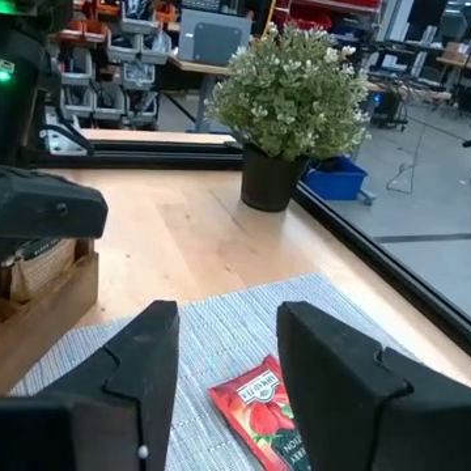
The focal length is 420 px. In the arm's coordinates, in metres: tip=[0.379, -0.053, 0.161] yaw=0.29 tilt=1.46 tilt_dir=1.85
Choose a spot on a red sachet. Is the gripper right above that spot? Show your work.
Red sachet: pixel (270, 401)
Going straight down, the gripper lands: below the image
Gap right in the image ≈ 0.062 m
Gap up in the image ≈ 0.113 m
Image right, in the arm's axes = (cos(yaw), sin(yaw)) = (cos(0.29), sin(0.29)) = (0.958, 0.286)
Image up, in the arm's axes = (-sin(yaw), cos(yaw)) = (-0.286, 0.958)
Move = gap right × image right + gap up × image up = 0.062 × (0.958, 0.286) + 0.113 × (-0.286, 0.958) = (0.027, 0.126) m
New position = tip + move = (0.379, -0.053) + (0.027, 0.126) = (0.406, 0.073) m
Length of the move = √(0.027² + 0.126²) = 0.129 m
Lined up (within 0.02 m)? 0.129 ≥ 0.02, so no
